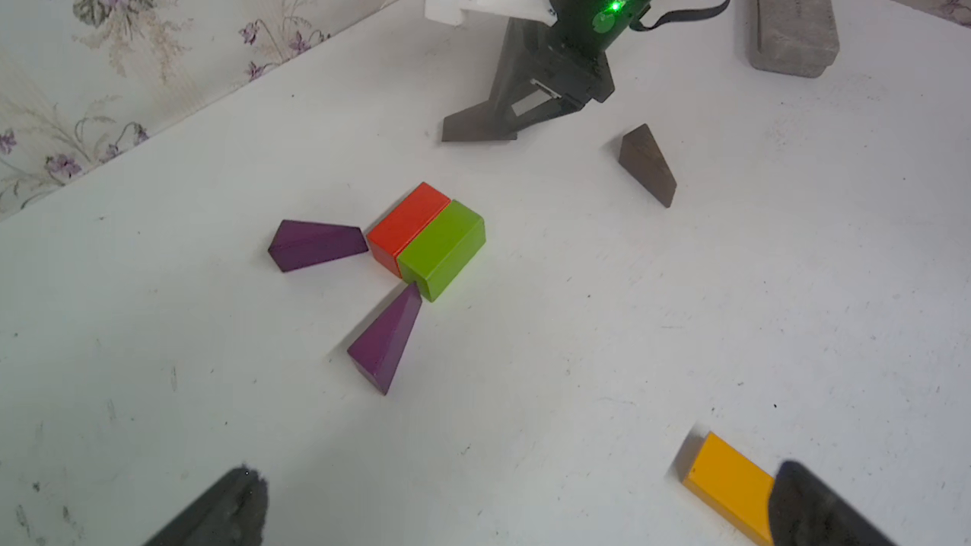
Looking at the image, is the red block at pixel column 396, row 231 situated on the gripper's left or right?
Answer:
Left, judging by the image.
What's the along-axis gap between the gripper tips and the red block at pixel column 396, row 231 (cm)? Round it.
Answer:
About 25 cm.
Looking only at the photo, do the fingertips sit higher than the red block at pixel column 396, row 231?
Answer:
No.
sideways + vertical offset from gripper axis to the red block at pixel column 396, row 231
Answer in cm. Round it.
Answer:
Move 8 cm left and 9 cm down.
